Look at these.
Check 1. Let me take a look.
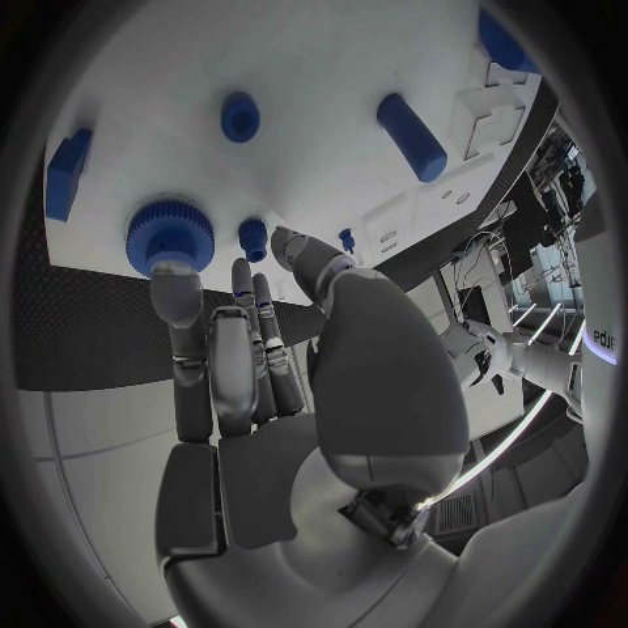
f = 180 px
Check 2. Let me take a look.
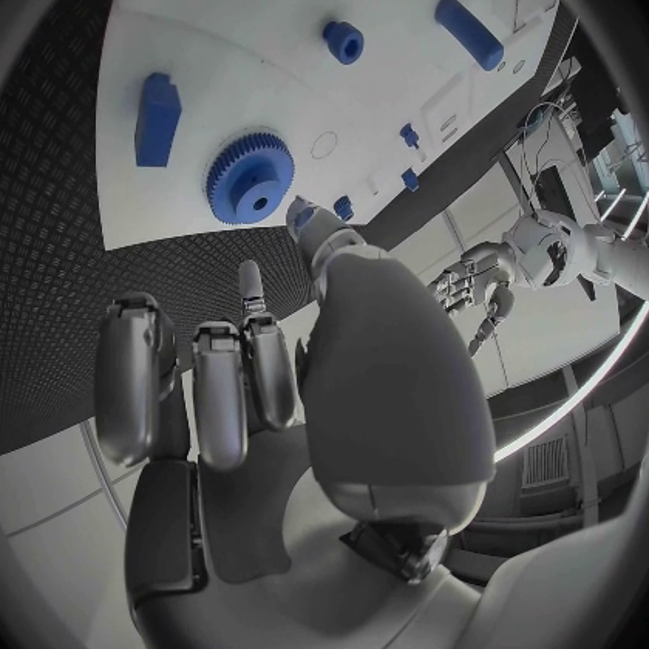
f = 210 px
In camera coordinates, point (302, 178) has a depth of 16.1 cm.
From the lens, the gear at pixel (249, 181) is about 10.3 cm away.
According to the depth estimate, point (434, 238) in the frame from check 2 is 144.3 cm from the camera.
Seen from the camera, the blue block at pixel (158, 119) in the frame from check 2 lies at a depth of 3.9 cm.
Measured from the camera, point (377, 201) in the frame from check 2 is 31.5 cm away.
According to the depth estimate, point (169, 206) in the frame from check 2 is 9.8 cm from the camera.
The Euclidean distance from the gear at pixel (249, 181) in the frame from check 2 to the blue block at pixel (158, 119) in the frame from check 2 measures 6.6 cm.
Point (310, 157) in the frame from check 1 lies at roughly 9.2 cm from the camera.
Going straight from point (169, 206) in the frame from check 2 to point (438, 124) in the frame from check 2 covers 26.6 cm.
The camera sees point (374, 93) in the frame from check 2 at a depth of 11.1 cm.
